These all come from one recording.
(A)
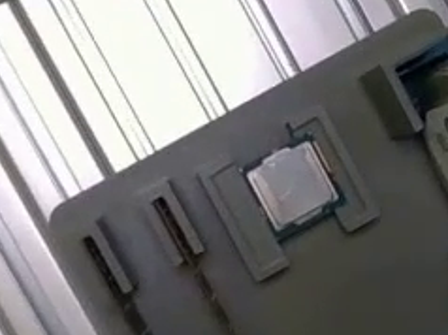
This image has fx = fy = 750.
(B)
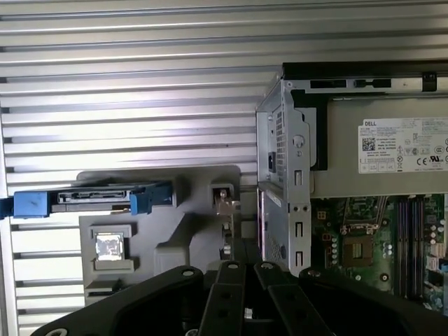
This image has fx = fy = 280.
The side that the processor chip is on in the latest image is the left.
